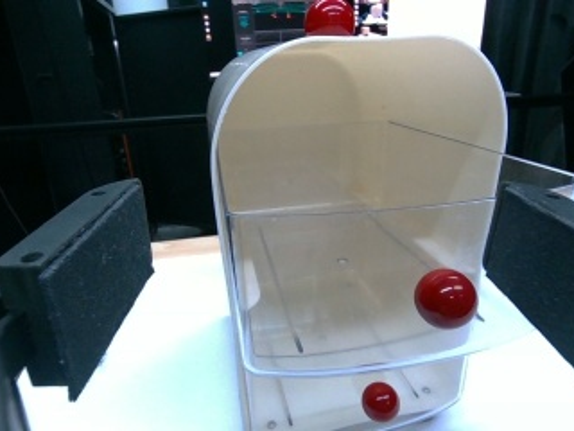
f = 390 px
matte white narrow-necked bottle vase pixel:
Not in the image
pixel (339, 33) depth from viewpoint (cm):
19.5
